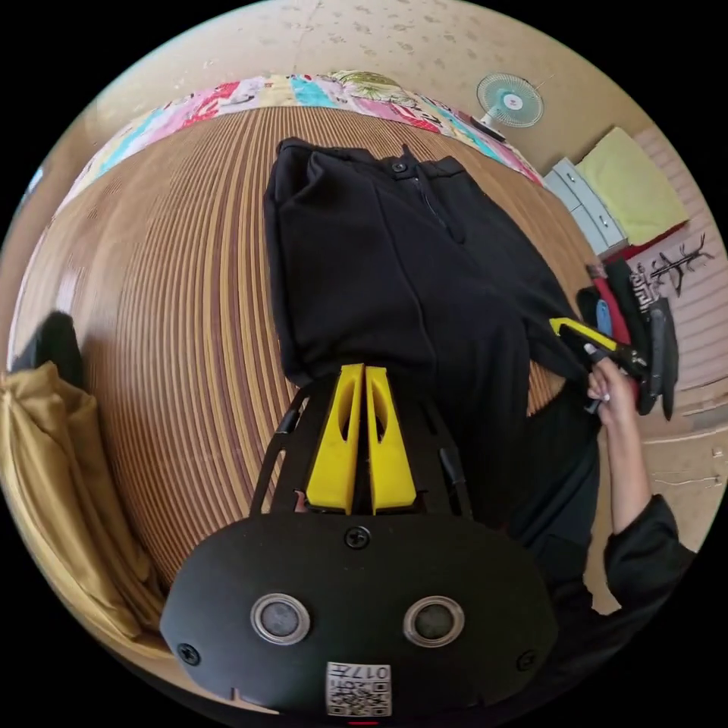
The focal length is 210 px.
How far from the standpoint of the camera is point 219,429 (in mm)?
151

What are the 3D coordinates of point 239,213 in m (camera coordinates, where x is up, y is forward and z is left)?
(0.182, 0.181, 0.147)

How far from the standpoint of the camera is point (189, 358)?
0.15m

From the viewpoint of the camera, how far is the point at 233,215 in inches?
7.07

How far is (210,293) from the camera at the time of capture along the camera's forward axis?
0.16m

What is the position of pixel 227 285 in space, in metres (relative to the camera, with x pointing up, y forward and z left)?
(0.080, 0.167, 0.131)

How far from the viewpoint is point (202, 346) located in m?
0.16

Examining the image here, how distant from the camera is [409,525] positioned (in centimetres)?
4.8

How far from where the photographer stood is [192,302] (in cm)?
15.8

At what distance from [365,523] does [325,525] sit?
1.1 cm

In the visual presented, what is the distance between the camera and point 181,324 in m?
0.15

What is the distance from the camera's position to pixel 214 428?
0.490ft

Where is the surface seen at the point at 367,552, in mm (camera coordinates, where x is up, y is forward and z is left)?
(-45, 42, 0)
